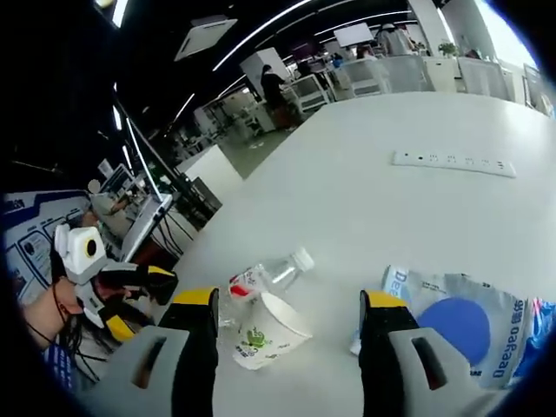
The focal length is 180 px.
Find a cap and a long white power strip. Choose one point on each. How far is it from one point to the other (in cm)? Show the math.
Cap: at (301, 258), depth: about 23.0 cm
Long white power strip: at (433, 160), depth: about 26.8 cm
Difference in the image plane: about 31.6 cm
Depth difference = 26.8 - 23.0 = 3.8 cm
Straight-line distance = sqrt(difference in the image plane^2 + depth difference^2) = sqrt(31.6^2 + 3.8^2) = 31.8 cm
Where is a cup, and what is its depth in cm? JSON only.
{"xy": [273, 330], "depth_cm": 15.3}
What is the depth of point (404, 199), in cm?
25.4
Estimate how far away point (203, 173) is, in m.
1.73
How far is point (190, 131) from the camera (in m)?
4.42
